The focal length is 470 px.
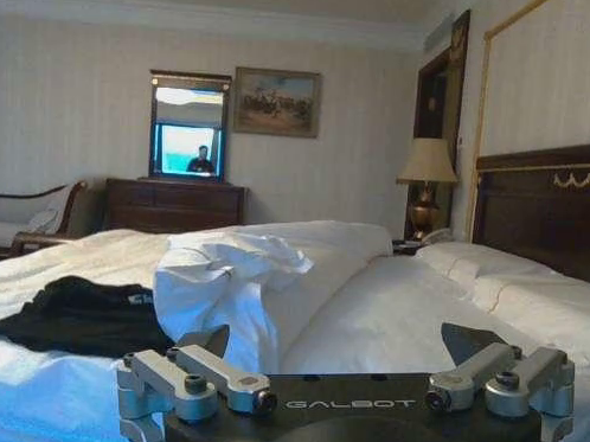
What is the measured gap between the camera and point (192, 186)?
12.977 ft

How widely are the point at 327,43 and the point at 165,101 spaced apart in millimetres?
1586

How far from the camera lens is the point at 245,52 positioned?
4.338 meters

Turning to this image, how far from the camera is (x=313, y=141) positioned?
4.425m

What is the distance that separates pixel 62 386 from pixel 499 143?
2499 mm

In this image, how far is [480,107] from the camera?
2931 mm

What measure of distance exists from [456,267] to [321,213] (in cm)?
245.9

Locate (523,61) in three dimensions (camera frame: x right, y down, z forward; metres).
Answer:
(1.211, -0.849, 2.441)

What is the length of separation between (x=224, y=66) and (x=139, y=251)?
2847 millimetres

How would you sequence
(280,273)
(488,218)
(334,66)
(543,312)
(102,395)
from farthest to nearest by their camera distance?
1. (334,66)
2. (488,218)
3. (543,312)
4. (280,273)
5. (102,395)

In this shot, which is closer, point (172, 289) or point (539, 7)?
point (172, 289)

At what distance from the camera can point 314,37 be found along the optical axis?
14.259 ft

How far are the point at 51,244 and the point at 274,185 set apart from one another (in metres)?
2.249

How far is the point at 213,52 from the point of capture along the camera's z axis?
4330mm

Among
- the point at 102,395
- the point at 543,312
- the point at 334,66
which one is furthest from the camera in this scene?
the point at 334,66

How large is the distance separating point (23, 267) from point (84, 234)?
8.699 feet

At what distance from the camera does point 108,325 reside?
103.7cm

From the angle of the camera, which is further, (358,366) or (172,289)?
(358,366)

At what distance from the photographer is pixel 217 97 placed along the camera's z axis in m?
4.339

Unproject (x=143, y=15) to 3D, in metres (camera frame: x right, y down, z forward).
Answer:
(-1.358, -1.851, 4.284)

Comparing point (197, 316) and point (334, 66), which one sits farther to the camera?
point (334, 66)

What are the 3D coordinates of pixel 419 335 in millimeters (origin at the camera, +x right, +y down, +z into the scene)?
(337, 308, 1242)

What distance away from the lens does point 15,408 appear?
2.724ft
